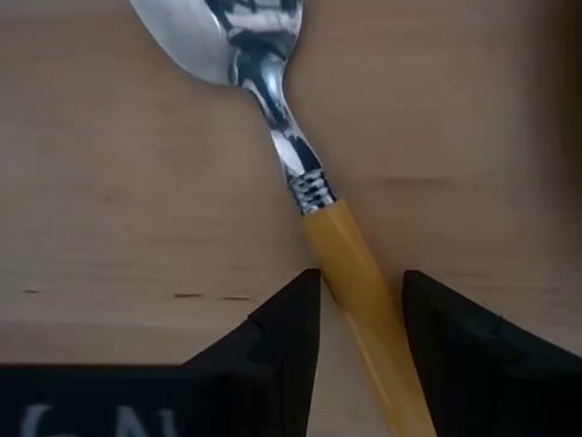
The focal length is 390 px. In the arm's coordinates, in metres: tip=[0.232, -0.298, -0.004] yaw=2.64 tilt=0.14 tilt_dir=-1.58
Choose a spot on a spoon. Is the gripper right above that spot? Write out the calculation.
Spoon: at (267, 73)
Going straight down, the gripper lands at: (366, 289)
Offset right in the image ≈ -0.028 m
Offset up in the image ≈ 0.059 m
Image right, in the arm's axes = (cos(yaw), sin(yaw)) = (cos(2.64), sin(2.64)) = (-0.877, 0.481)
Image up, in the arm's axes = (-sin(yaw), cos(yaw)) = (-0.481, -0.877)
Move = offset right × image right + offset up × image up = -0.028 × (-0.877, 0.481) + 0.059 × (-0.481, -0.877) = (-0.004, -0.065) m
Target = tip + move = (0.232, -0.298) + (-0.004, -0.065) = (0.228, -0.363) m
Distance to move = √((-0.004)² + (-0.065)²) = 0.065 m
Lined up (within 0.02 m)? 0.065 ≥ 0.02, so no
